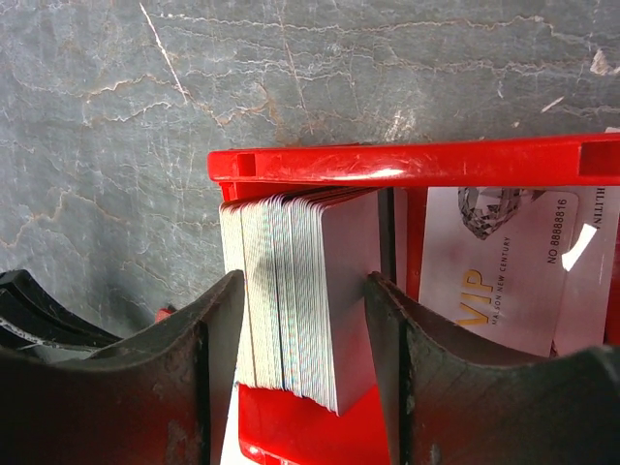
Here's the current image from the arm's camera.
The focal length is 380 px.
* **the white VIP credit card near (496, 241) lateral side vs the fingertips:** Right.
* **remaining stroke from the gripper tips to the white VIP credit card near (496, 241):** 0.5 inches.
